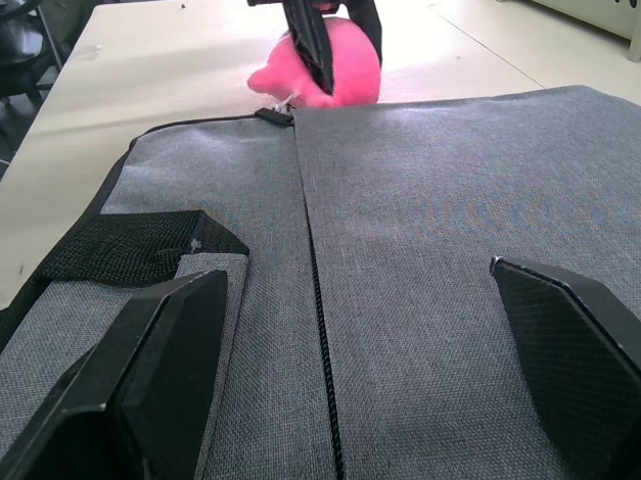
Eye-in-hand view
**What distance separates the surface at <171, 144> from the surface at <623, 240> (cm)?**
19.5 cm

**Which one is closer to the lens, the surface at <315, 164> or the surface at <171, 144>, in this image?**
the surface at <315, 164>

**what is distance of the surface at <623, 240> to the camera
Answer in cm.**
12.8 cm

**Is the surface at <304, 463> nearer the camera than the surface at <544, 180>, or is it the reverse?**
the surface at <304, 463>

**Report the depth value at the surface at <354, 380>. Answer in cm.**
9.0 cm

**How far is it from the surface at <245, 118> over to the surface at <544, 180> (cm)?**
15.7 cm

